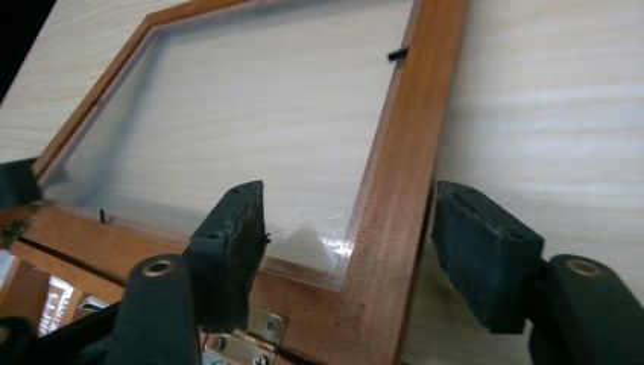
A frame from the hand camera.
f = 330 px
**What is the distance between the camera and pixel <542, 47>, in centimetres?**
13.3 centimetres from the camera.

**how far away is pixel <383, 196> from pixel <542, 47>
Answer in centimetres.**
Just about 9.9 centimetres.

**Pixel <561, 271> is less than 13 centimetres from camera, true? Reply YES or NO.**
YES

